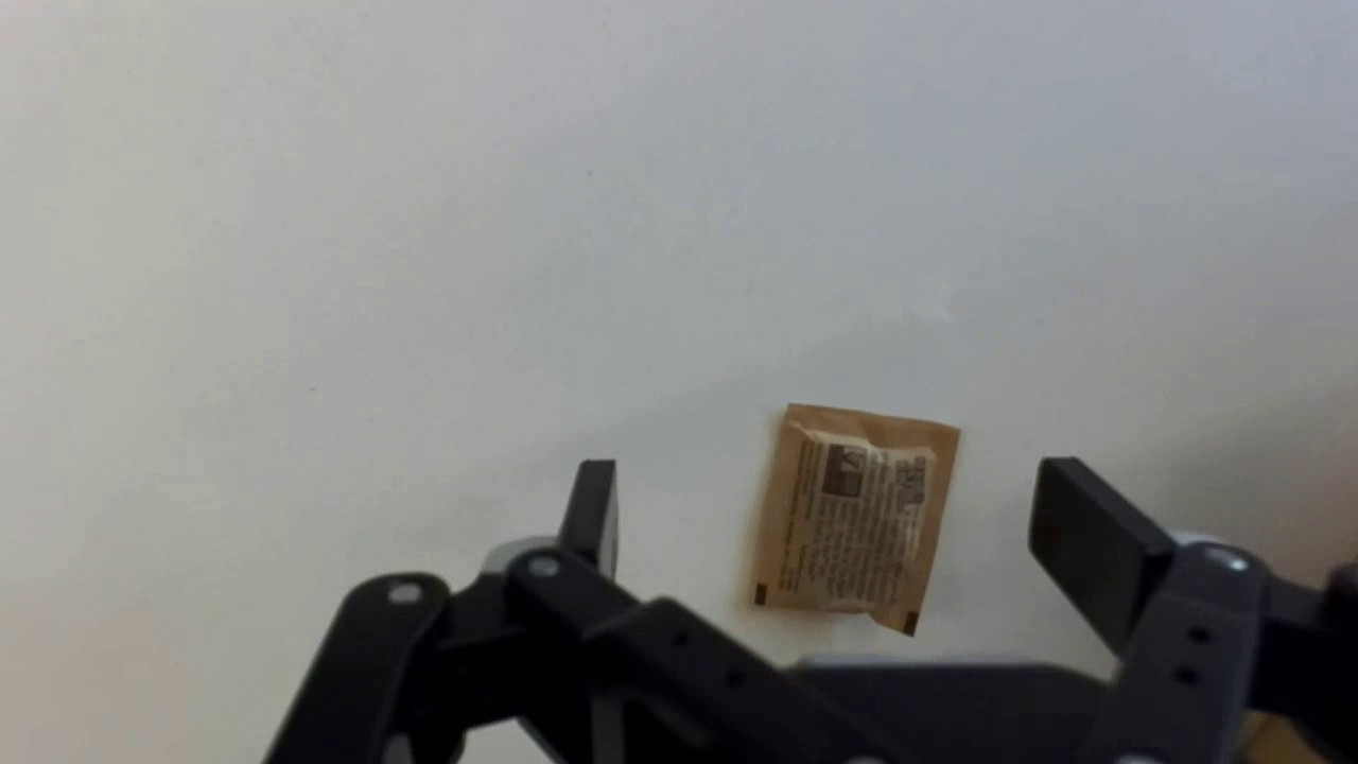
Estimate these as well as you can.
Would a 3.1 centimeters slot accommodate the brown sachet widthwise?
no
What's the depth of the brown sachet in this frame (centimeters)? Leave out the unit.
23
